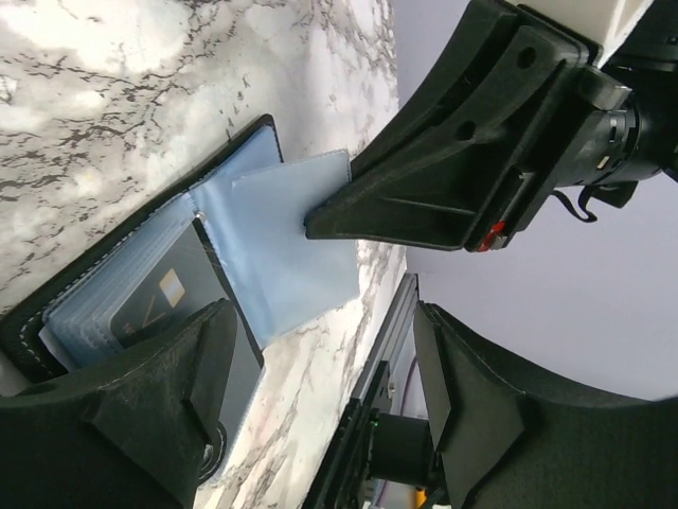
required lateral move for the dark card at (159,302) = left
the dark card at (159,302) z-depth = 0.13 m
